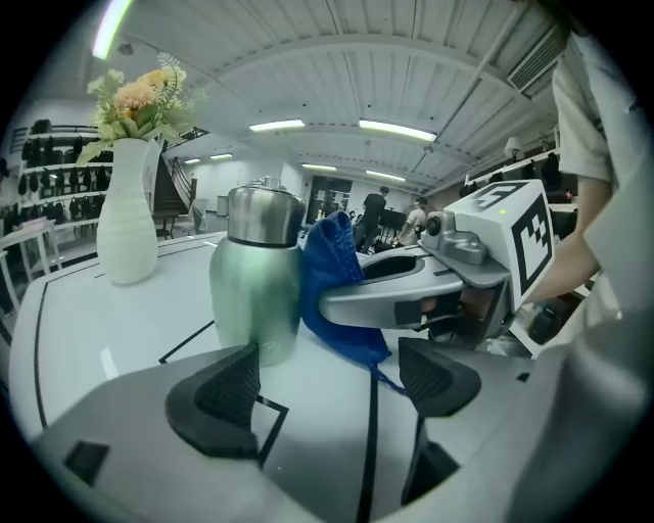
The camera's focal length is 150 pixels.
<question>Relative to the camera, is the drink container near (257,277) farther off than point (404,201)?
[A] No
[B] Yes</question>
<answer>A</answer>
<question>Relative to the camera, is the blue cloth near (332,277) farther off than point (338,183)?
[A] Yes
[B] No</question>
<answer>B</answer>
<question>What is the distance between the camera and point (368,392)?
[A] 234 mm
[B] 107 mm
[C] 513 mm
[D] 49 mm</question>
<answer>B</answer>
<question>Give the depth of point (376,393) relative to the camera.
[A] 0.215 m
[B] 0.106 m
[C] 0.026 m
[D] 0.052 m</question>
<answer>B</answer>
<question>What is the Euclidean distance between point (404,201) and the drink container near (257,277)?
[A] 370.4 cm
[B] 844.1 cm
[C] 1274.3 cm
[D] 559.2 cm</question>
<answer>D</answer>
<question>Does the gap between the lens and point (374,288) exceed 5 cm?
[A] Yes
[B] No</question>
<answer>A</answer>
